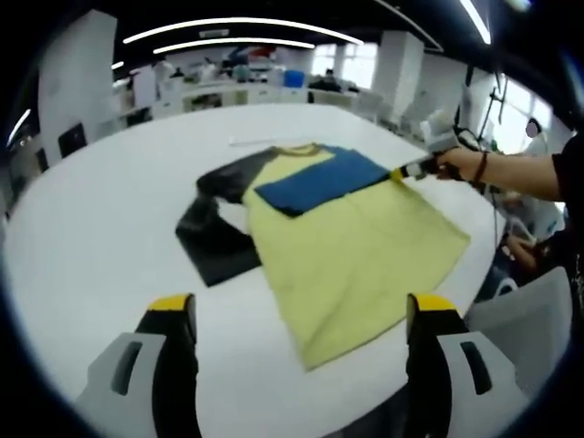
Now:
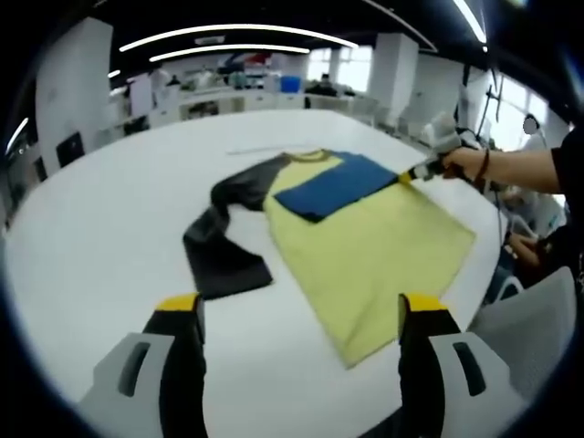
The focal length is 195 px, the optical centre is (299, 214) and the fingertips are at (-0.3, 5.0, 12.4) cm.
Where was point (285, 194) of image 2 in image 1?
[265, 188]
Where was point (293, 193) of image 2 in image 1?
[274, 187]
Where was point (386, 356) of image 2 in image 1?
[356, 359]
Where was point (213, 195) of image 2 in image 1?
[199, 187]
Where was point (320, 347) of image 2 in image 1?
[283, 347]
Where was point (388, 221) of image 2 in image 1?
[374, 218]
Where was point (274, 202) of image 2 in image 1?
[254, 195]
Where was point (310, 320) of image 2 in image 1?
[275, 318]
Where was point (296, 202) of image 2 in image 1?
[275, 196]
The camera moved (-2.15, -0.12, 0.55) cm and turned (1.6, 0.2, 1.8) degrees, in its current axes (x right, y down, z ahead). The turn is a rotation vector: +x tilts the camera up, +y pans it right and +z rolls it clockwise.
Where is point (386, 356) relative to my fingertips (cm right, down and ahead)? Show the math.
In image 1: (356, 359)
Lens distortion: too large to triangulate
Depth by eye: about 13.9 cm
Right of the camera: about 8.6 cm
Down from the camera: about 14.1 cm
From the fingertips = (right, down, depth) - fingertips = (8.6, 14.1, 13.9) - (-0.3, 5.0, 12.4) = (8.9, 9.1, 1.5) cm
Would the fingertips close on that exact spot? no
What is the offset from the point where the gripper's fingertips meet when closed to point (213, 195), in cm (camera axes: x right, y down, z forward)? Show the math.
In image 1: (199, 187)
Lens distortion: too large to triangulate
Depth by eye: about 29.3 cm
Right of the camera: about -14.0 cm
Down from the camera: about -3.0 cm
From the fingertips = (right, down, depth) - fingertips = (-14.0, -3.0, 29.3) - (-0.3, 5.0, 12.4) = (-13.7, -8.0, 16.9) cm
Would the fingertips close on that exact spot? no
